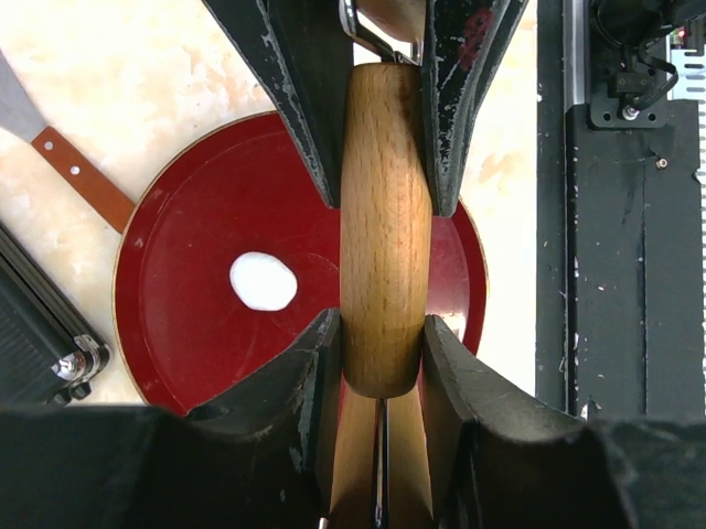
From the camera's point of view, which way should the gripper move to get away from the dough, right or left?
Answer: right
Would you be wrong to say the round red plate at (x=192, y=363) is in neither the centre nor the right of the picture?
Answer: no
